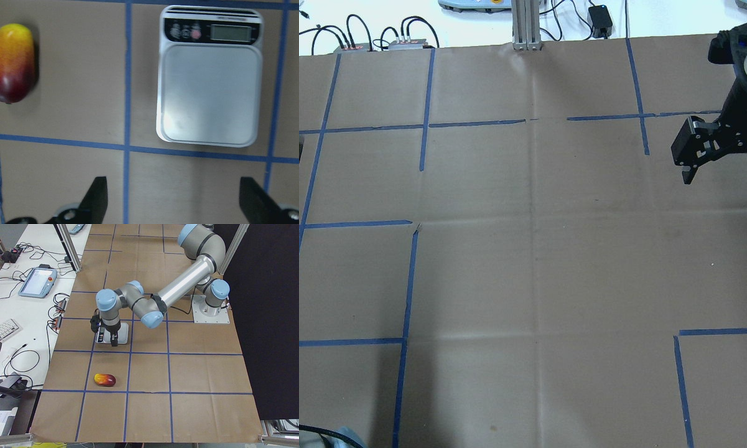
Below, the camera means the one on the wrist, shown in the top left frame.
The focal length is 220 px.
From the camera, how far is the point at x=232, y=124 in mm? 337 mm
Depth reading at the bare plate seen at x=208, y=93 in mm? 334 mm
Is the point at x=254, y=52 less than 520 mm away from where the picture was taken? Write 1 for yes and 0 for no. 1
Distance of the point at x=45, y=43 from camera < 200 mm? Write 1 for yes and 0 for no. 0
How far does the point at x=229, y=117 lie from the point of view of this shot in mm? 336 mm
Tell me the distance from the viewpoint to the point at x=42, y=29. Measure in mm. 354 mm
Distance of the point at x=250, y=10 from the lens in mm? 327 mm
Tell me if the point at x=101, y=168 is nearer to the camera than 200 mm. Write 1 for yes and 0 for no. 0
